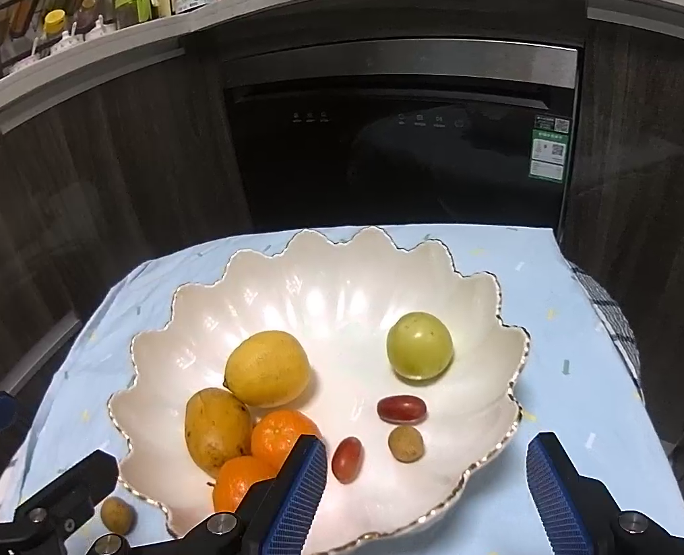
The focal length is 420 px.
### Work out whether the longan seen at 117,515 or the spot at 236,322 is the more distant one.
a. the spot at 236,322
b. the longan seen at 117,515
a

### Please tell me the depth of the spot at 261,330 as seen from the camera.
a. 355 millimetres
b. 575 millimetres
a

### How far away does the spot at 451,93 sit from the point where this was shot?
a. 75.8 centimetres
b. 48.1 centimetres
b

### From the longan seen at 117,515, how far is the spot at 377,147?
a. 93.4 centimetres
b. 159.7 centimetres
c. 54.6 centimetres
c

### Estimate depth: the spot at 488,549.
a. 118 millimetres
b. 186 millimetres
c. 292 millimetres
b

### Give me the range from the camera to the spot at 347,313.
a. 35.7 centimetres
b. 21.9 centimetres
a

